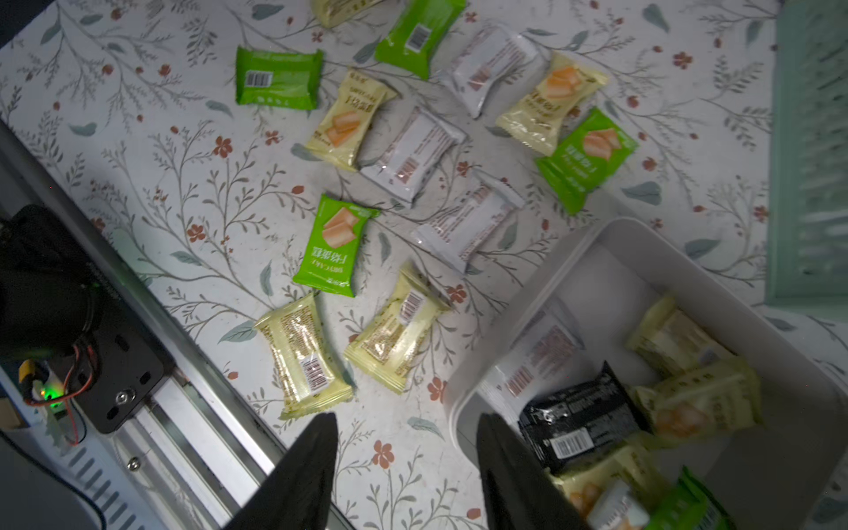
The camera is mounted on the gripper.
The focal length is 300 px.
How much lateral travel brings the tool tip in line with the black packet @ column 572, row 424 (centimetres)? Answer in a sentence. The left/right displacement of the black packet @ column 572, row 424 relative to the tool tip is 11.6 cm to the right.
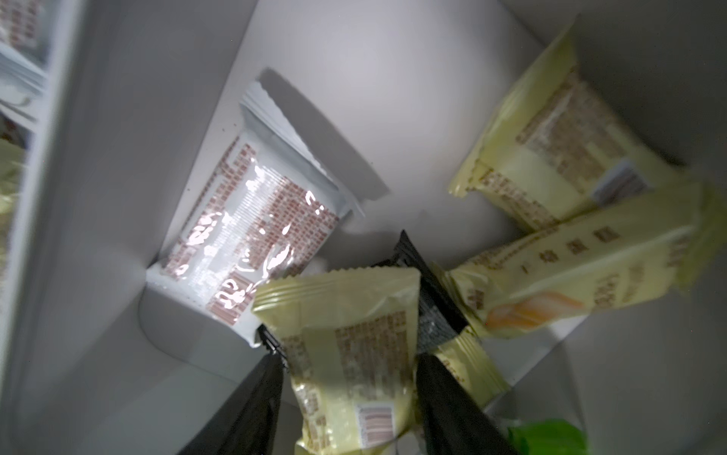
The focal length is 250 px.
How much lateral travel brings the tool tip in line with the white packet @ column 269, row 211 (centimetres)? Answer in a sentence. The left/right displacement of the white packet @ column 269, row 211 relative to the tool tip is 2.8 cm to the left.
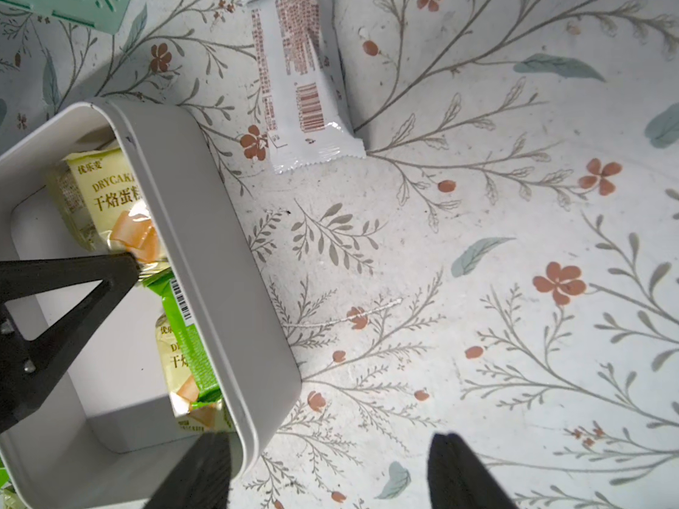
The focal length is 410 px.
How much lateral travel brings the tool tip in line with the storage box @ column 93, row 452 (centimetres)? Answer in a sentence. The left/right displacement of the storage box @ column 93, row 452 relative to the tool tip is 17.5 cm to the left.
